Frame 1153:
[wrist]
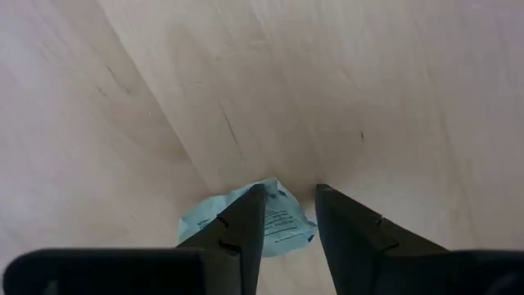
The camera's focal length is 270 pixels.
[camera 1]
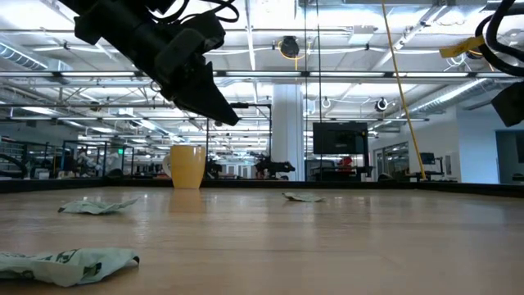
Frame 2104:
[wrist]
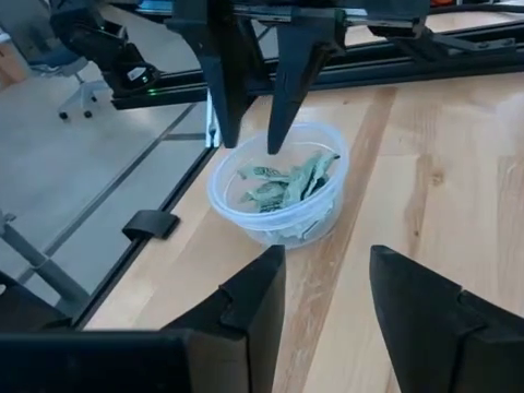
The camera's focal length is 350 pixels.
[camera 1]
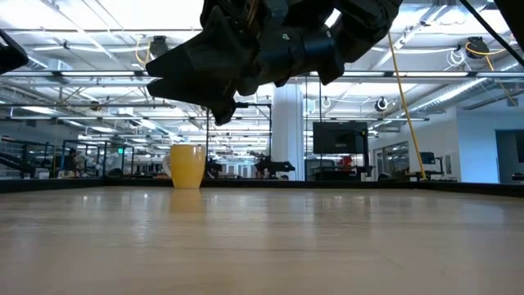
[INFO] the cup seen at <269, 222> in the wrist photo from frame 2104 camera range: 9.0 inches
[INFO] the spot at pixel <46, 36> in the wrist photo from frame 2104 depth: 128.7 inches
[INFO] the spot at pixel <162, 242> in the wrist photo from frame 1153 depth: 5.0 inches
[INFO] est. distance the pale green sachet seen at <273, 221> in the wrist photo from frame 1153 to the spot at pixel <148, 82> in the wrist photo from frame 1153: 3.0 inches
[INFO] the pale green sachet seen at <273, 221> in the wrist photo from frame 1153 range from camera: 4.5 inches
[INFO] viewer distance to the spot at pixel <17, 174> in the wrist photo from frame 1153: 4.7 inches
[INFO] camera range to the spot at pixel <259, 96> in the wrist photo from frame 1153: 3.9 inches
